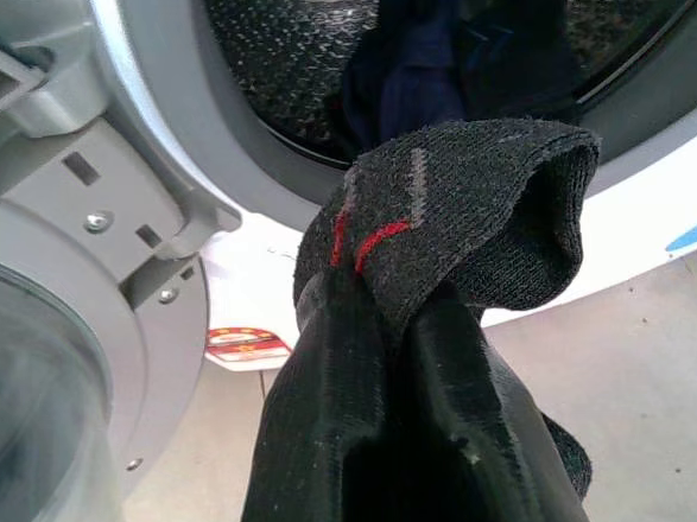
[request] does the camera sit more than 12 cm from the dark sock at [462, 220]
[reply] no
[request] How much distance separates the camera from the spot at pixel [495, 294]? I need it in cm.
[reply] 9.9 cm
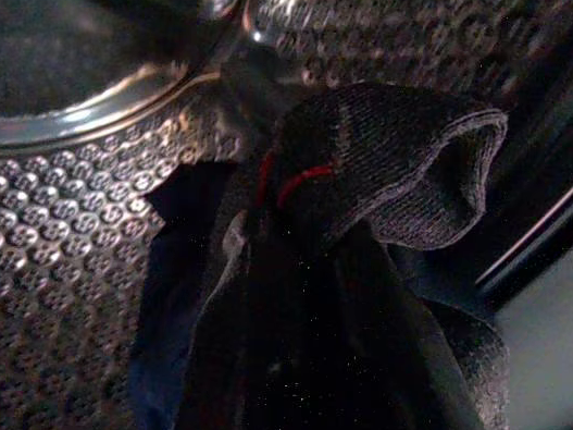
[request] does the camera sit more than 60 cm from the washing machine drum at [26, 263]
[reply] no
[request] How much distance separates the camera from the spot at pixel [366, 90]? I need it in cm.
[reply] 8.0 cm
